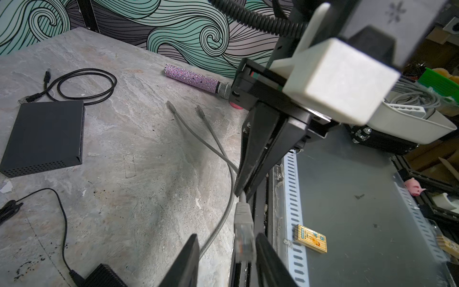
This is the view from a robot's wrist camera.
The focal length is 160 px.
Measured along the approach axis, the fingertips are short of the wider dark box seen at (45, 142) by 0.216 m.
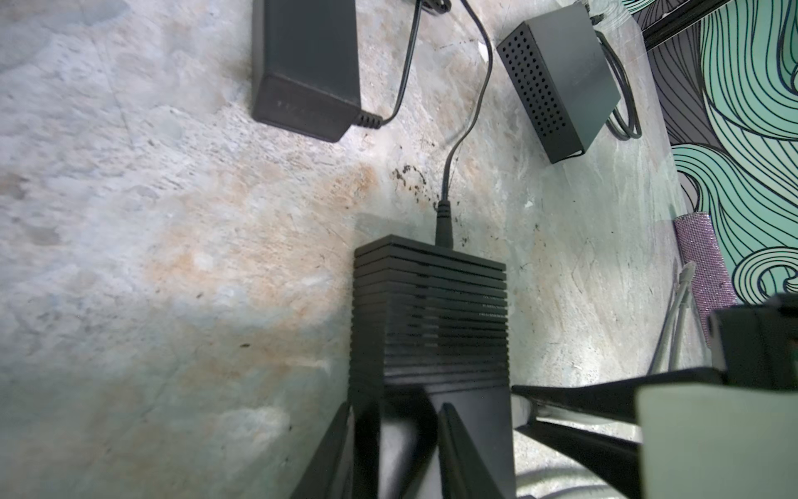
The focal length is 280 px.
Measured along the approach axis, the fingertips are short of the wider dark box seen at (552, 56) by 0.193 m.
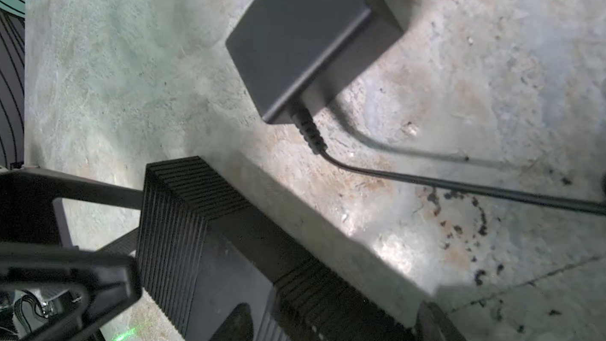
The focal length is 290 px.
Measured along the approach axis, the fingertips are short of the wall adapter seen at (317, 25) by 0.026 m.
